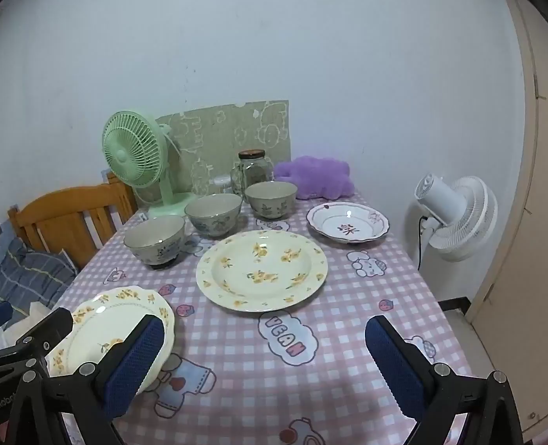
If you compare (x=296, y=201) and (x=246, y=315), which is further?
(x=296, y=201)

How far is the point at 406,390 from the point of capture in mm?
59

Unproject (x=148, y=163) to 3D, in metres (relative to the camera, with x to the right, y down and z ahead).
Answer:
(-0.292, -0.145, 0.503)

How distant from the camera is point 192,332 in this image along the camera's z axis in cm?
28.8

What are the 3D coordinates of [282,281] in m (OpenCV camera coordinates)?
(0.013, 0.090, 0.364)

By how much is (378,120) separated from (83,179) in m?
1.064

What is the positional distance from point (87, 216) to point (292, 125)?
86.2 centimetres

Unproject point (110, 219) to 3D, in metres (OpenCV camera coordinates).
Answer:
(-0.633, -0.027, 0.785)

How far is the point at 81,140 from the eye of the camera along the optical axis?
643 millimetres

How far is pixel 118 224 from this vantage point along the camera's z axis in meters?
0.801

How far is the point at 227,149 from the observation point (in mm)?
703

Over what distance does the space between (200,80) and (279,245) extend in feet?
1.780

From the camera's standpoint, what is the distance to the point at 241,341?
0.901ft

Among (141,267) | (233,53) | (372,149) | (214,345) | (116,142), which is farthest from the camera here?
(372,149)

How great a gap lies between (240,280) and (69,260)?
3.288 feet

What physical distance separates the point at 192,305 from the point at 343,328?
0.221 metres

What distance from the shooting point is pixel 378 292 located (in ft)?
1.098

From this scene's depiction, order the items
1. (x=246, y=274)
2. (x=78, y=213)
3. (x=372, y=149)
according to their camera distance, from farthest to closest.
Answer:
(x=78, y=213), (x=372, y=149), (x=246, y=274)

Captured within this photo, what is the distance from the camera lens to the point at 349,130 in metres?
0.673

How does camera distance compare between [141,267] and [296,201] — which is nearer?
[141,267]

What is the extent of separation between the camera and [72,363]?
0.672ft

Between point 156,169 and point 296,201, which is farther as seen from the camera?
point 296,201

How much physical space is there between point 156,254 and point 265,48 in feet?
2.008
